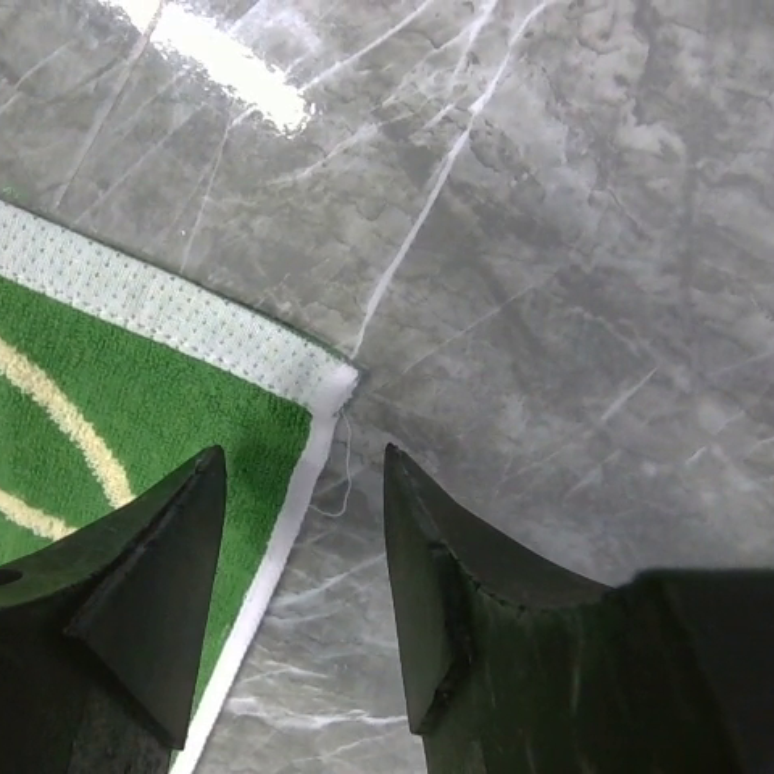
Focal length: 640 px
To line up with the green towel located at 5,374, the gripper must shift left.
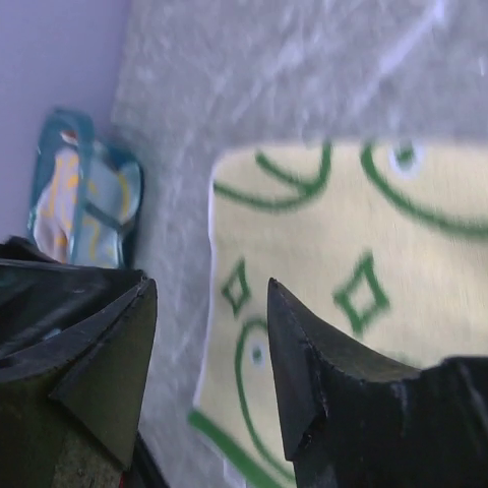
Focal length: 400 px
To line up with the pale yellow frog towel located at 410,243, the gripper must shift right.
